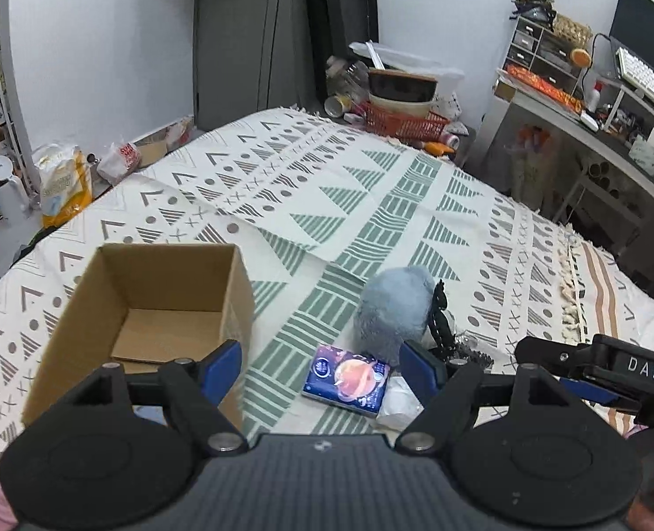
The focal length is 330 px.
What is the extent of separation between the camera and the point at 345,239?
1.457ft

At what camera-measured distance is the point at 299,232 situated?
0.443m

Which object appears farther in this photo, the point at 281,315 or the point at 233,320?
the point at 281,315

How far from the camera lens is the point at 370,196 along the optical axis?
1.693ft

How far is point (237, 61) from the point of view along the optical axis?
1240 mm

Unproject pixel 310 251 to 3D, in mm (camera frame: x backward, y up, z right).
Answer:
(-389, 16, -20)

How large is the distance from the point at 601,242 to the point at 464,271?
2.764ft

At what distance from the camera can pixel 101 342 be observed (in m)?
0.262

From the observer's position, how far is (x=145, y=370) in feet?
0.898

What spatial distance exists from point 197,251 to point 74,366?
157mm

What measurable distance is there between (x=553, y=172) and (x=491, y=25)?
1.594 feet

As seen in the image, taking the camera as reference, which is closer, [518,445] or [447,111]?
[518,445]

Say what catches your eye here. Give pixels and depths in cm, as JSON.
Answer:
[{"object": "fluffy blue-grey plush", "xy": [391, 313], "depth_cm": 27.9}, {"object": "open cardboard box", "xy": [147, 309], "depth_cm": 32.7}, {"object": "patterned bedspread", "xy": [368, 185], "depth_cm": 53.6}, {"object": "blue tissue packet", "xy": [347, 379], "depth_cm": 27.7}]

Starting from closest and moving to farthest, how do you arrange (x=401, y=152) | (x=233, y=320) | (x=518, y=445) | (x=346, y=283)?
(x=518, y=445), (x=233, y=320), (x=346, y=283), (x=401, y=152)

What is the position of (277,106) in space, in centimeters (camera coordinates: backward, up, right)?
(-130.3, 69.1, -21.4)

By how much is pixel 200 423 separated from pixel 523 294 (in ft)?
1.553

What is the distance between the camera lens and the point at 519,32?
0.593 metres

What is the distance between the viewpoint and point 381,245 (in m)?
0.440
